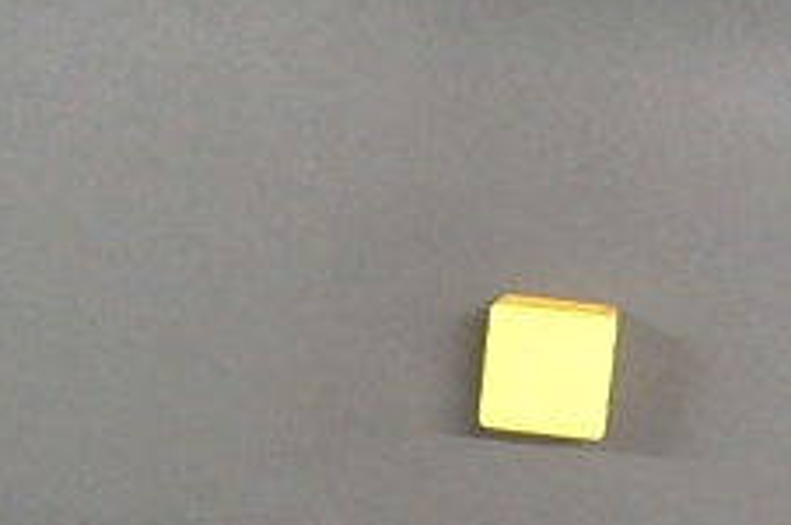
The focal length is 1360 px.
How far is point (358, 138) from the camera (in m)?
0.576
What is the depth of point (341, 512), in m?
0.598
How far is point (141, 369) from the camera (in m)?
0.593
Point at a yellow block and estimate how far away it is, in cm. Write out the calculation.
Position in the image: (544, 379)
Edge pixels: (541, 432), (555, 300)
Apparent size = √((555 - 541)² + (432 - 300)²) = 133 px
Real size ≈ 5.3 cm
Depth = focal length · real size / apparent size = 1360 · 5.3 / 133 = 54.2 cm
